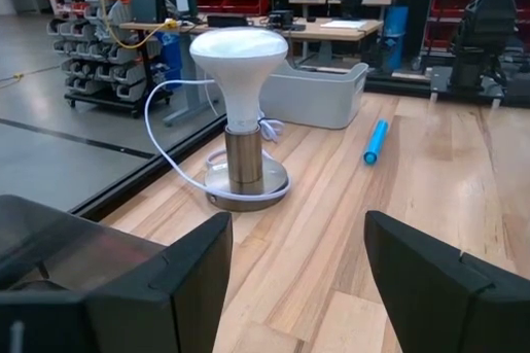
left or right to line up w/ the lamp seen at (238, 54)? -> Left, no doubt.
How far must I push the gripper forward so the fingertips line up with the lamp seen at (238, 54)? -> The lamp seen at (238, 54) is 213 millimeters ahead.
